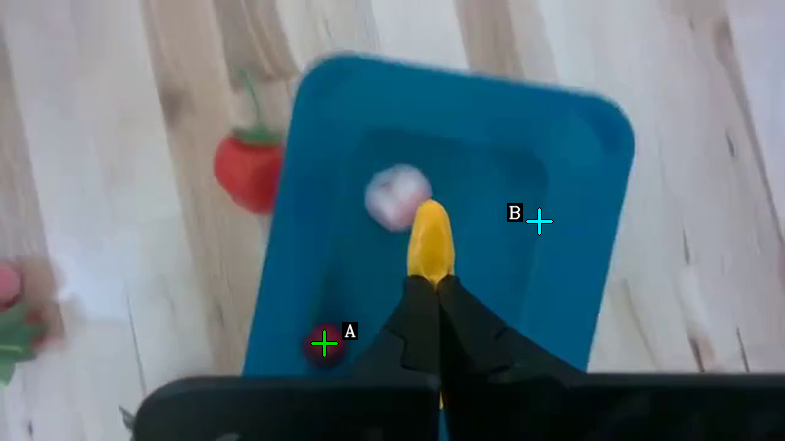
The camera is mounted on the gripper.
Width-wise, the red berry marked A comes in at 0.022 meters.
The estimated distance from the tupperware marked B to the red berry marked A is 0.130 meters.
